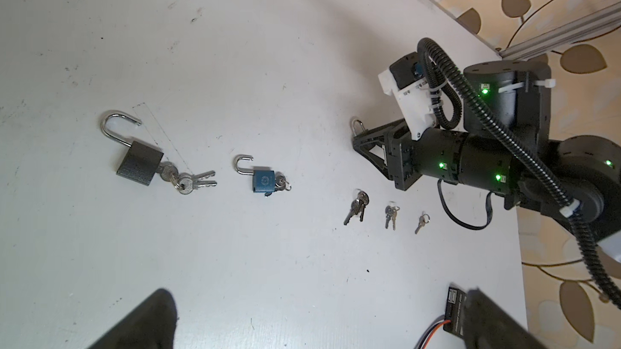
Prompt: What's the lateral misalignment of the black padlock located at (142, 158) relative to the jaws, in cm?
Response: 16.4 centimeters to the left

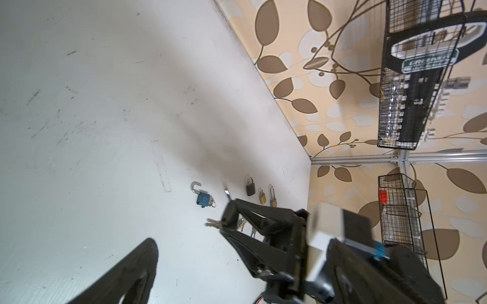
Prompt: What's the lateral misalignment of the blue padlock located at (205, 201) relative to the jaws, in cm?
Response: 7.6 centimeters to the left

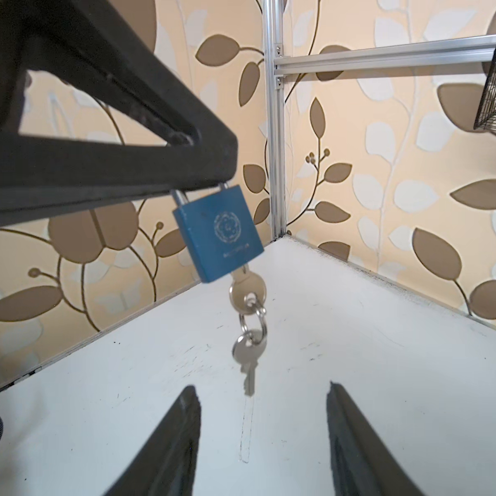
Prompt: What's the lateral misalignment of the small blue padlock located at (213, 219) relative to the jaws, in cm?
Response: 1.4 centimeters to the left

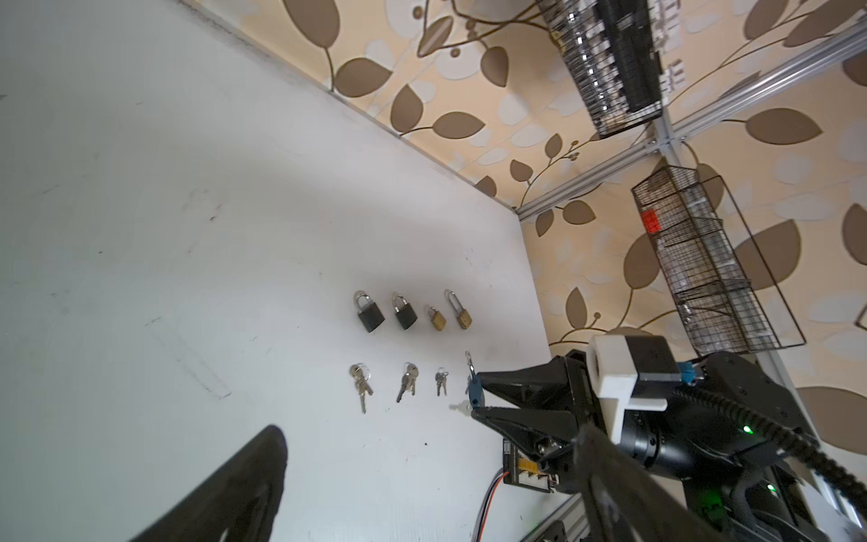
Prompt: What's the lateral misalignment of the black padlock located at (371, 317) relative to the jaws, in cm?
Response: 8.2 centimeters to the left

